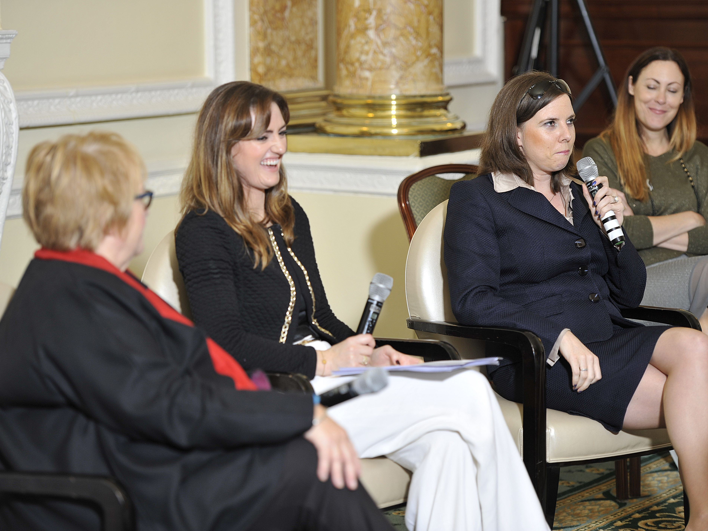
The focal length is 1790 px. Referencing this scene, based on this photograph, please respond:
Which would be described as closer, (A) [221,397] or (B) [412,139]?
(A) [221,397]

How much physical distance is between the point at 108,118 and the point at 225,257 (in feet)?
7.95

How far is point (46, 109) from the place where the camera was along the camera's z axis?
584 centimetres

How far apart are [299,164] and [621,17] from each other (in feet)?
12.7

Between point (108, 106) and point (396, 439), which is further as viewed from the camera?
point (108, 106)

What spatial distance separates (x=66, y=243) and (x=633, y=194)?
3.55m

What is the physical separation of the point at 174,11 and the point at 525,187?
7.75 ft

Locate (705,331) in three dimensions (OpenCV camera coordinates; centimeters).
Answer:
(107, 20, 542)

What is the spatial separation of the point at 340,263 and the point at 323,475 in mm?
4611

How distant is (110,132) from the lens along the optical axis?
2922 mm

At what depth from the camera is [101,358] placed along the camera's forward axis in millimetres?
2701

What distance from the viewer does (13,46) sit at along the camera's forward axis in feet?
18.5

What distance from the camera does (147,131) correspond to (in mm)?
6621

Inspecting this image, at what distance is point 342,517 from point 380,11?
4.69m

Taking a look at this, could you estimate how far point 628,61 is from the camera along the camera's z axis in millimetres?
10696

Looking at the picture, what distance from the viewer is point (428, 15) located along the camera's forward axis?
747cm

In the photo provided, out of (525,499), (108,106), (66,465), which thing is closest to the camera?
(66,465)

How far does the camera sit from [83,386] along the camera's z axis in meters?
2.70

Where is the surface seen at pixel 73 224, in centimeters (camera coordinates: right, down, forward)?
(-44, -7, 282)

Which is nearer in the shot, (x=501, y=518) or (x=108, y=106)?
(x=501, y=518)

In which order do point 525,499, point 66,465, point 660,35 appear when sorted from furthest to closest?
point 660,35 > point 525,499 > point 66,465

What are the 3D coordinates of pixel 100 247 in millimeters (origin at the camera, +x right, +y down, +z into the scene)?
(-412, -28, 2908)

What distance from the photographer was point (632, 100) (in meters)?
6.32
